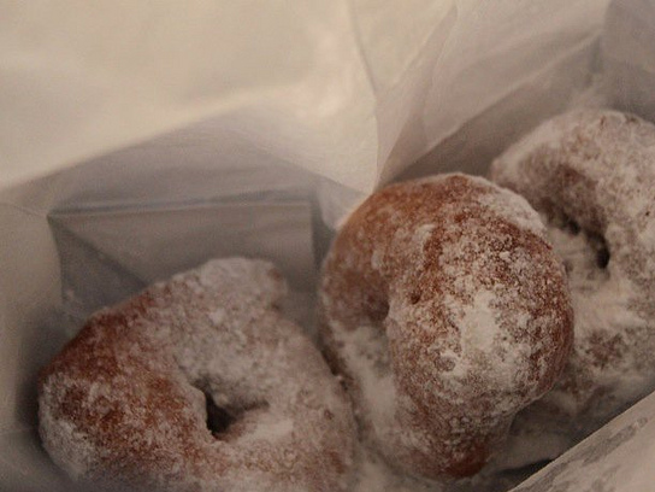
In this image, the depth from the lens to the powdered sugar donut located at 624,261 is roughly 32.8 centimeters.
